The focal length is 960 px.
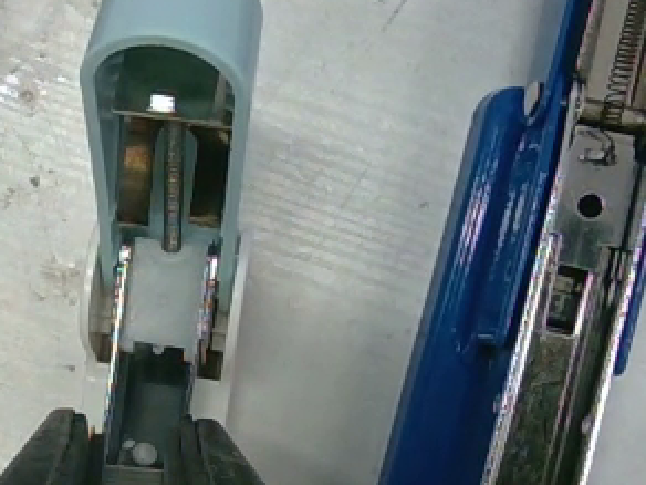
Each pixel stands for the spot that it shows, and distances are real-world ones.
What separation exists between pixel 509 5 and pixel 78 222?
0.299 feet

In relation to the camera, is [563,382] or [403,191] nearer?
[563,382]

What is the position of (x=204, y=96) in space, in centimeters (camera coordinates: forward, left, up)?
(12.3, 1.5, 1.8)

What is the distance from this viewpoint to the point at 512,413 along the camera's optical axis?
0.525ft

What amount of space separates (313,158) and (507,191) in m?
0.036

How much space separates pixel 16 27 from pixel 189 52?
7.9 centimetres

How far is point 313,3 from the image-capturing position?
18.9cm

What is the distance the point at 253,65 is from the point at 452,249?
71 mm

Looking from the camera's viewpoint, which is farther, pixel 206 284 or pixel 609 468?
pixel 609 468

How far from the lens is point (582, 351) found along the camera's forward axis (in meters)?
0.162

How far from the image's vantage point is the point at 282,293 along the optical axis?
0.185 m

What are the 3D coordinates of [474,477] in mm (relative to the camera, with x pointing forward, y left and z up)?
(165, -25, -39)

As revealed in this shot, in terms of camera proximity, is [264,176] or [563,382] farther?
[264,176]

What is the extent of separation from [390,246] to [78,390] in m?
0.066

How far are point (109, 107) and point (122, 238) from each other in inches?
1.42

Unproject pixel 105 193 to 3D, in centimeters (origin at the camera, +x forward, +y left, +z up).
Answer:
(14.2, 3.3, 0.7)

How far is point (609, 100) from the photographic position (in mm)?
165

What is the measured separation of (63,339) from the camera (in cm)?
18.1

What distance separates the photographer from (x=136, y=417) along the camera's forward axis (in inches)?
6.28

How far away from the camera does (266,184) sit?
0.611 ft

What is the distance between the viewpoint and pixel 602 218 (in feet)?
0.539
